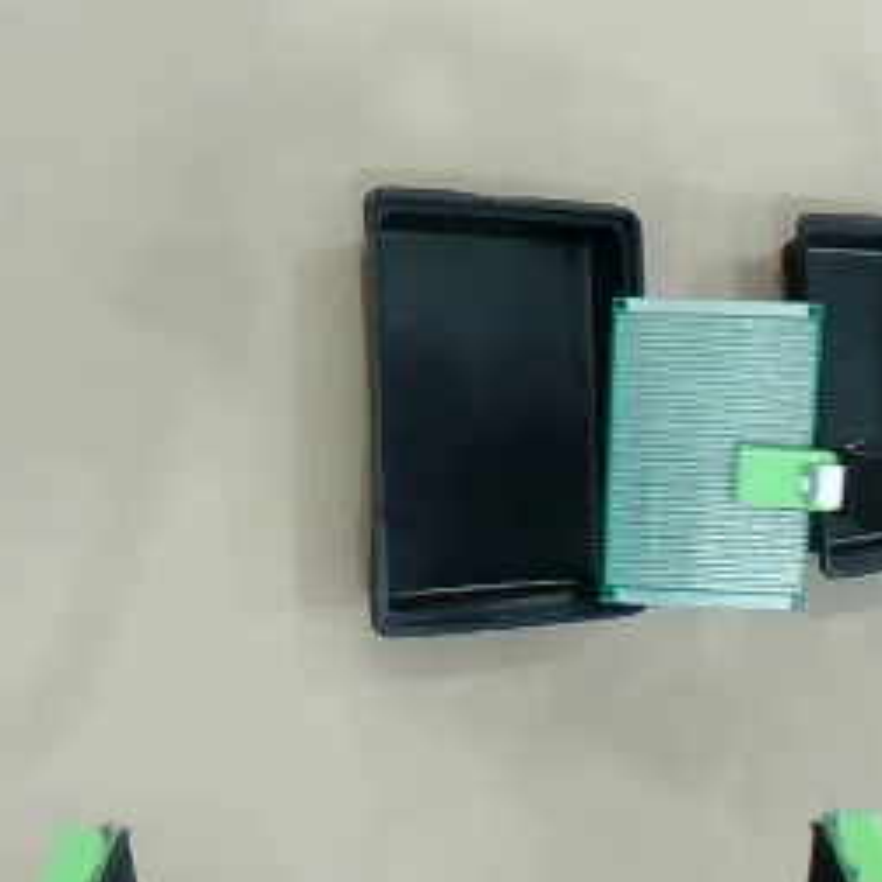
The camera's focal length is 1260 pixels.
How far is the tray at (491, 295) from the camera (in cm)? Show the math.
True span ≈ 18.9 cm
Edges: (503, 202), (510, 629)
Apparent span = sqrt((510 - 503)^2 + (629 - 202)^2) = 427 px
Depth = focal length * true span / apparent span = 1260 * 18.9 / 427 = 55.8 cm
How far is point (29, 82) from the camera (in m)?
0.486
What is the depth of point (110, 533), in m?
0.504
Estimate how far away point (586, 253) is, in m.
0.598
